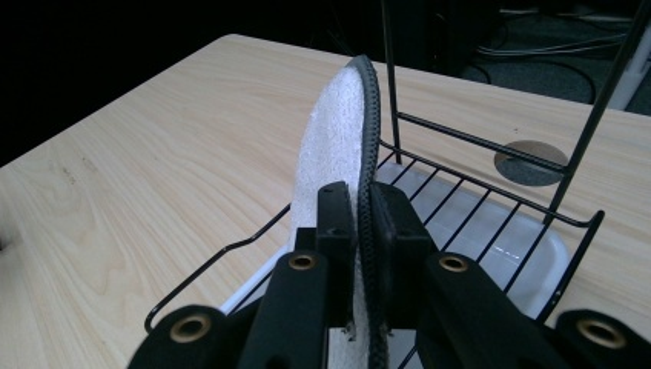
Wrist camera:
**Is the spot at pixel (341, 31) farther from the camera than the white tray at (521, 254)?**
yep

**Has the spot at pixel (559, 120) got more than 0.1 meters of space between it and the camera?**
yep

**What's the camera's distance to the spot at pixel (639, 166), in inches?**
roughly 8.8 inches

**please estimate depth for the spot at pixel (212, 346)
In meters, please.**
roughly 0.051 meters

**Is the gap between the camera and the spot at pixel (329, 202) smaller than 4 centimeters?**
nope

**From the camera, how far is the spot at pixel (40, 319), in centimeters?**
roughly 25.9 centimeters

